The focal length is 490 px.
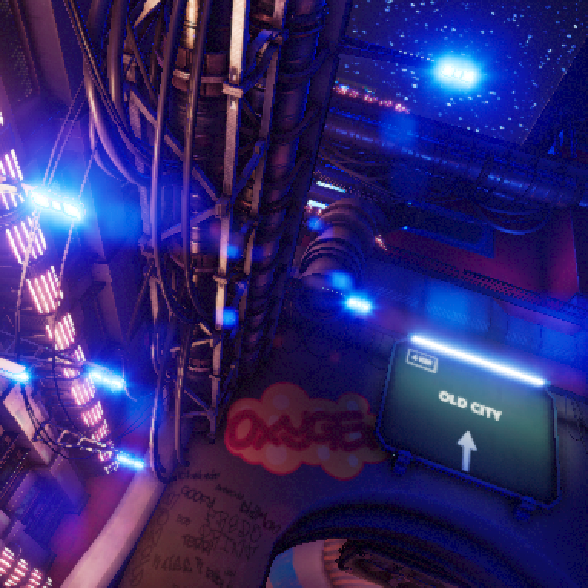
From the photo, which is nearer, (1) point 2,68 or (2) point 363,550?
(1) point 2,68

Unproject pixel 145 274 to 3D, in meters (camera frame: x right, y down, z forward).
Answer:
(-3.73, -0.54, 12.10)

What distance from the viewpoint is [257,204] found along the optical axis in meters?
12.7

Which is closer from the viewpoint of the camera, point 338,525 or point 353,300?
point 353,300

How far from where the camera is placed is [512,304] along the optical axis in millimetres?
30352

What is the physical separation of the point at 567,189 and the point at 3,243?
150 ft

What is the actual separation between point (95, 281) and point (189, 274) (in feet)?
21.9

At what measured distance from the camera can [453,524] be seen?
861 inches

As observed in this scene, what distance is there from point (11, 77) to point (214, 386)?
10544mm

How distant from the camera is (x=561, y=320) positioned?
30211 mm

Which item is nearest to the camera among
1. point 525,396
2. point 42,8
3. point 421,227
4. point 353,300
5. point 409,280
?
point 42,8

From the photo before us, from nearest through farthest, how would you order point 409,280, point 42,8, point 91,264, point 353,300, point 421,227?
point 42,8, point 91,264, point 353,300, point 409,280, point 421,227

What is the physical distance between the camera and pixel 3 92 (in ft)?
27.7

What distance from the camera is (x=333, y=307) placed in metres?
21.9

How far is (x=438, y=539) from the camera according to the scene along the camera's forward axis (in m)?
22.2

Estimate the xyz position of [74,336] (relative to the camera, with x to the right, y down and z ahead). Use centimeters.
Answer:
(-598, 112, 1323)

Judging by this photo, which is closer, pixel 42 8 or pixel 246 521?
pixel 42 8

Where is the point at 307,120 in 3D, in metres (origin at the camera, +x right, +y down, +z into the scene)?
(0.32, -4.32, 11.90)

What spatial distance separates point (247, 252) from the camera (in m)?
14.2

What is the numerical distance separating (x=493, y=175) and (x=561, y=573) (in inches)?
1299

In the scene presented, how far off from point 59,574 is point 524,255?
42.8 m

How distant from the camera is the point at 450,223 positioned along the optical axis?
4735 centimetres

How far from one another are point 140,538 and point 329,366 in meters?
10.7
